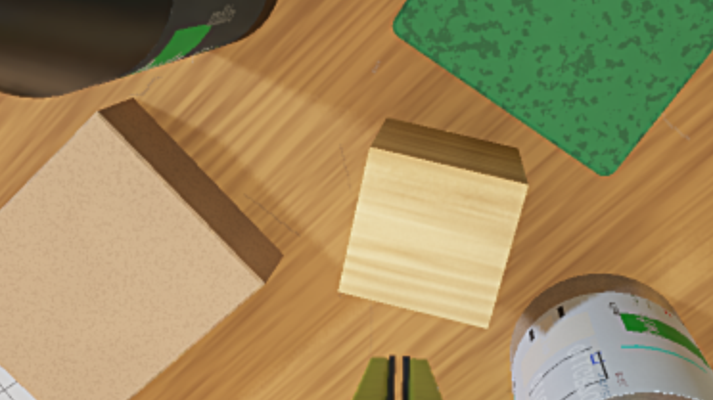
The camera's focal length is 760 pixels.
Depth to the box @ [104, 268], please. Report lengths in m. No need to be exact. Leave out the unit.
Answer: 0.24
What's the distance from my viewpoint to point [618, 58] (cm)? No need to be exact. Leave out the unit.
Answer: 19
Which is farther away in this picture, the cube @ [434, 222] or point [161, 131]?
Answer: point [161, 131]
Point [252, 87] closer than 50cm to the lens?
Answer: Yes
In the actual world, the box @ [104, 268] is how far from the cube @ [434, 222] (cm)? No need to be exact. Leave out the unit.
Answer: 10
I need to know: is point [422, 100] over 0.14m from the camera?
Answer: Yes
